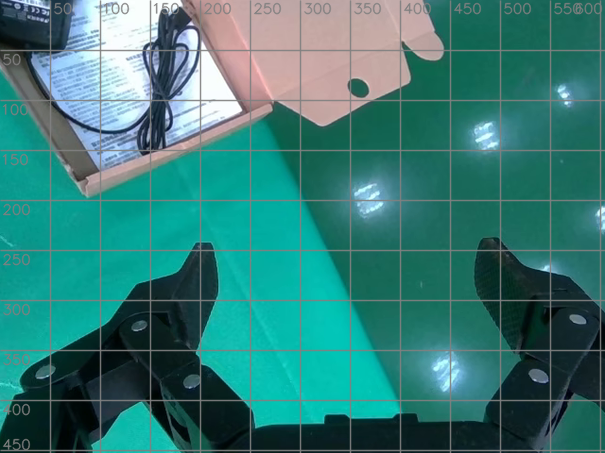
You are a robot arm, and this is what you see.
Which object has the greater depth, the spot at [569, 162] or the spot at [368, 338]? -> the spot at [569, 162]
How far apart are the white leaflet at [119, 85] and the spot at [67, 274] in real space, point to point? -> roughly 17.4 cm
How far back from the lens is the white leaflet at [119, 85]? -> roughly 38.1 cm
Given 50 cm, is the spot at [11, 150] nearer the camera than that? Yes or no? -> yes
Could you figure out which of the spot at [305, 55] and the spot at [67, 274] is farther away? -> the spot at [305, 55]
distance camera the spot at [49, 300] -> roughly 34.2 cm
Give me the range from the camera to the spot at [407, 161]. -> roughly 54.1 cm
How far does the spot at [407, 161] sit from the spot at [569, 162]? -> roughly 37.1 cm
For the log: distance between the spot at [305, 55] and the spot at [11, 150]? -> roughly 26.9 cm
